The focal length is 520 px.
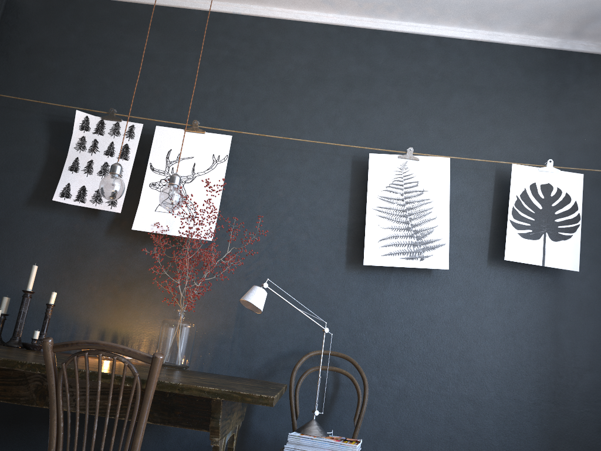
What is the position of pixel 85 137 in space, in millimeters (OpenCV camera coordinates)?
(-1260, -566, 3050)

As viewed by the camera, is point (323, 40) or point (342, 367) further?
point (323, 40)

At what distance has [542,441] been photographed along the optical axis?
271 centimetres

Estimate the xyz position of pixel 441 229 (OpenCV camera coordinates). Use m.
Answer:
(0.78, -0.03, 2.90)

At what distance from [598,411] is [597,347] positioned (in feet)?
1.09

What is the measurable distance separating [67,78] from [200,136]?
98 centimetres

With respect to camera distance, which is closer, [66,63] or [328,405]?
[328,405]

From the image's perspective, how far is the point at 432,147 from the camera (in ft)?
10.2

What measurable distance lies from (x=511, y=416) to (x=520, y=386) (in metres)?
0.17

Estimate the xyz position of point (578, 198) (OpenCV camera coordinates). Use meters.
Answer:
(1.56, -0.20, 2.92)

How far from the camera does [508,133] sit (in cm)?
313

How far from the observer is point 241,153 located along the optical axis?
3119mm

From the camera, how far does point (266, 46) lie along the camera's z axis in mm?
3297

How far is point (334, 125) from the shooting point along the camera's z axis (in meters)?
3.16

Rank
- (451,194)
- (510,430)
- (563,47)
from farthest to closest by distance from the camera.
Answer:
(563,47) → (451,194) → (510,430)

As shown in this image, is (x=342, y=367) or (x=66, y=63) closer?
(x=342, y=367)

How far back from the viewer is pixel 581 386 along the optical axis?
2.77m

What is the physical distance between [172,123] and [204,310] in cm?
116

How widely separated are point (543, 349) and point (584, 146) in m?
1.24

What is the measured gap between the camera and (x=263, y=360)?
2.82 meters

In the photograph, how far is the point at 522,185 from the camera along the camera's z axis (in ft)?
9.64

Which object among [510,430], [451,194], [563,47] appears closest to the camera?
[510,430]
